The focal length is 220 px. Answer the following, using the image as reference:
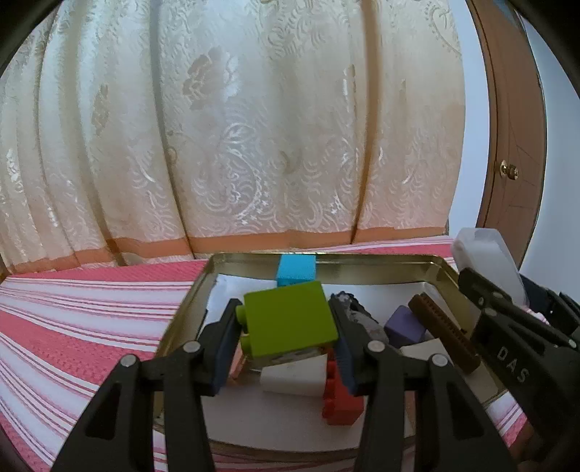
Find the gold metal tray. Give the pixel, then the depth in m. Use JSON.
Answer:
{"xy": [440, 267], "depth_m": 0.230}

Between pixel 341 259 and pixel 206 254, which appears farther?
pixel 206 254

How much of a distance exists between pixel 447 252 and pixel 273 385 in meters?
0.399

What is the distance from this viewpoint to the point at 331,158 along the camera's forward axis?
29.4cm

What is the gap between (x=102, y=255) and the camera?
0.948 feet

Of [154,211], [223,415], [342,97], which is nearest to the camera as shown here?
[223,415]

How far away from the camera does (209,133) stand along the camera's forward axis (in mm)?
247

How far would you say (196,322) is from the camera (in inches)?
7.58

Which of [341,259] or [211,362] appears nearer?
[211,362]

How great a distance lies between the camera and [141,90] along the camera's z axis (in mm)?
187

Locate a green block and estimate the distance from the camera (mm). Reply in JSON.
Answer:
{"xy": [290, 321], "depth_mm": 92}

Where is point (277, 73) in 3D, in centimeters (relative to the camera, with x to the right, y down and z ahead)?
(-0.8, -23.6, 23.2)

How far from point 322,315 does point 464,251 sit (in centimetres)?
12.6

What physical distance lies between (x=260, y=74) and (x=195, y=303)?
275 millimetres

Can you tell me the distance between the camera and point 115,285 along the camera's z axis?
10.27 inches

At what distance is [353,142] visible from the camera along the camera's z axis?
0.909ft

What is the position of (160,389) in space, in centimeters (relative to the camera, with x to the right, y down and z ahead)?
(-4.7, 5.4, 6.2)

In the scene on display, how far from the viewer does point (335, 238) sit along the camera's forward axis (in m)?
0.361

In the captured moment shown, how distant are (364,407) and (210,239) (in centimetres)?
29.8
